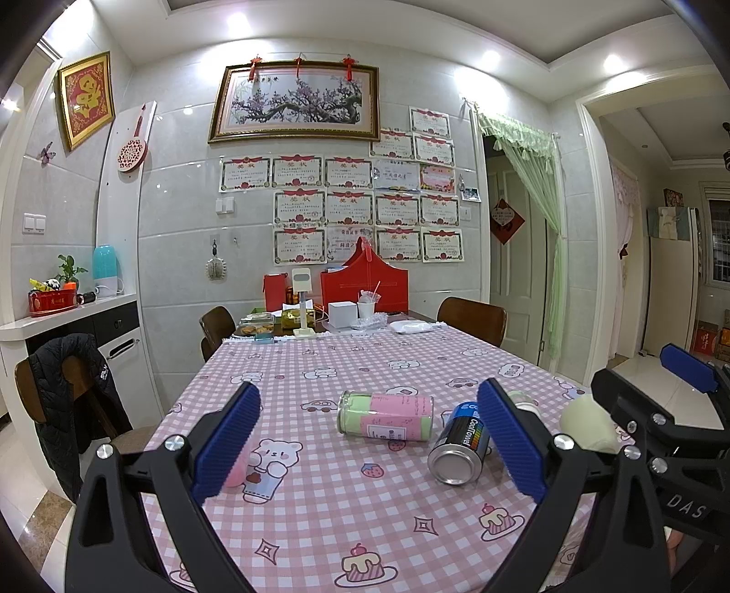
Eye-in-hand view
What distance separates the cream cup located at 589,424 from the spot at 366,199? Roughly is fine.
around 1.4 m
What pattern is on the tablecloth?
Pink and white checks with cartoon pictures
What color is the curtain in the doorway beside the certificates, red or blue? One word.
Green
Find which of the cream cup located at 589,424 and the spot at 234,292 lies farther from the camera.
the spot at 234,292
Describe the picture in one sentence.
A gripper reaches over a long table with cans lying on it, in a tiled room with certificates and a framed picture on the wall.
